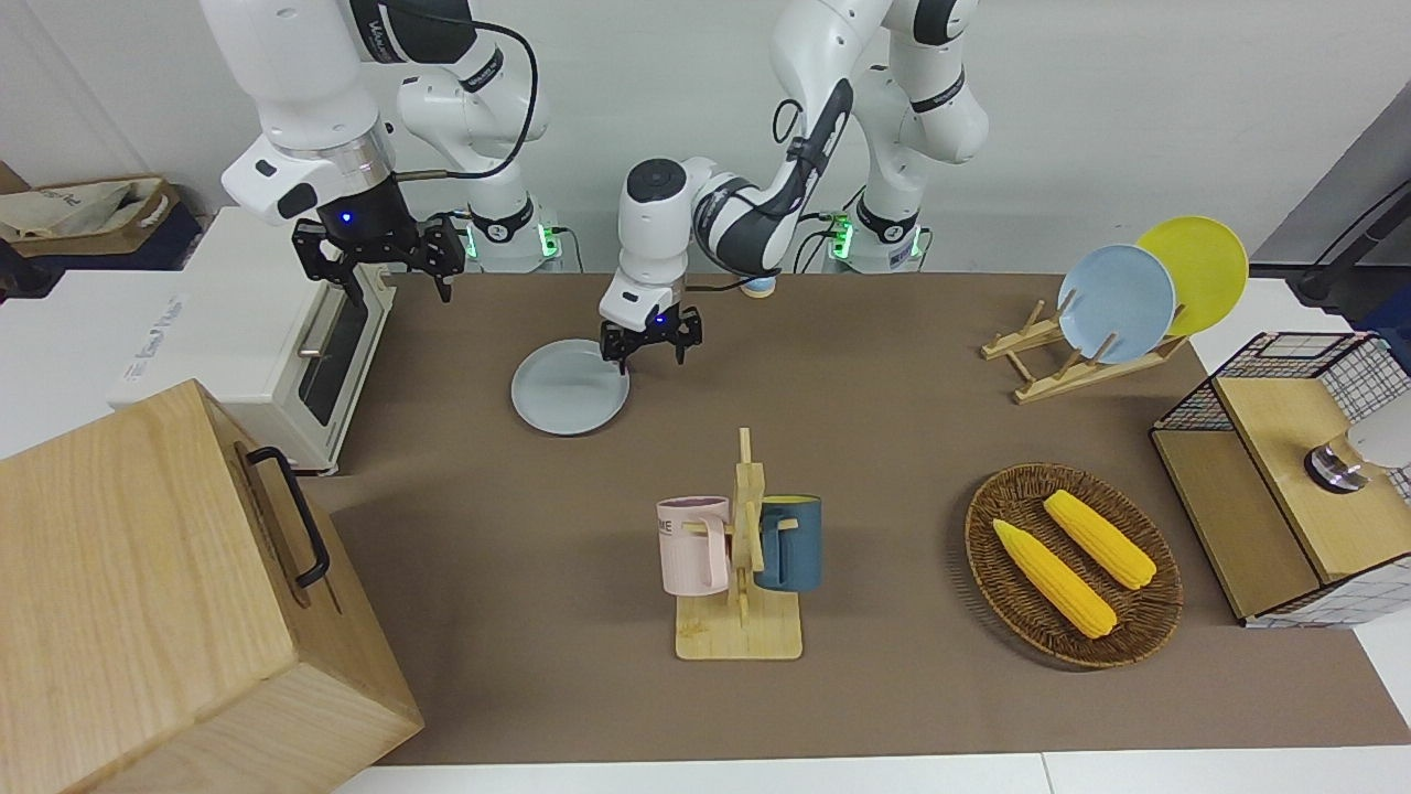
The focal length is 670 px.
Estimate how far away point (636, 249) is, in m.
0.813
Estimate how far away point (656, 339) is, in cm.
99.0
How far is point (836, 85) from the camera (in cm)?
79.1
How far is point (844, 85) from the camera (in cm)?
79.6
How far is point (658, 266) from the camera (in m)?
0.834
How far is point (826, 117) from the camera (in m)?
0.791
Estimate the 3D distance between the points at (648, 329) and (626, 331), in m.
0.044
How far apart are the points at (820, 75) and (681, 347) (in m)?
0.418
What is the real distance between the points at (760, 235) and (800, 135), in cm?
13.0
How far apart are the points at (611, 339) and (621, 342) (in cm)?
4.4
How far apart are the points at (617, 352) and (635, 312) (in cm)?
15.8
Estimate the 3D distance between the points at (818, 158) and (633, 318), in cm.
29.6
